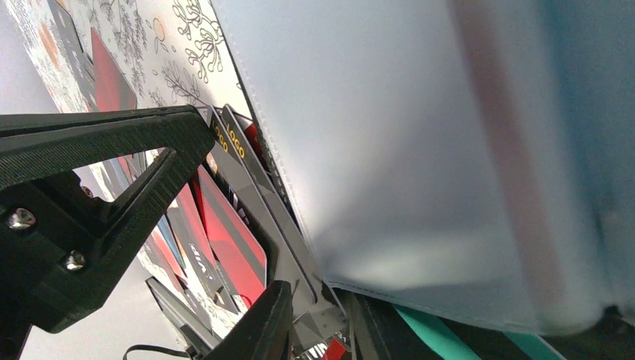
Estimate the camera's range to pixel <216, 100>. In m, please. Approximately 0.122 meters.
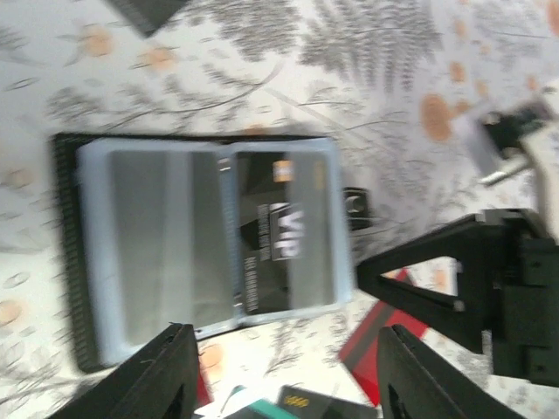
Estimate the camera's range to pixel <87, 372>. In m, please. Approximately 0.164 meters.
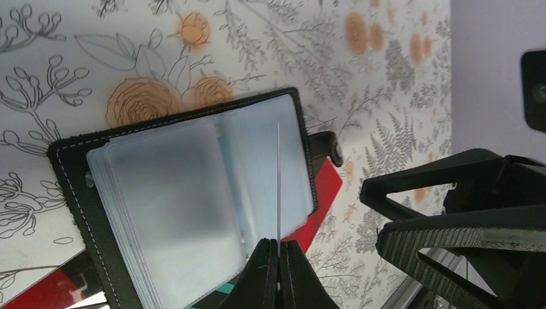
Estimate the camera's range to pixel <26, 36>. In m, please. Approximately 0.111 meters.
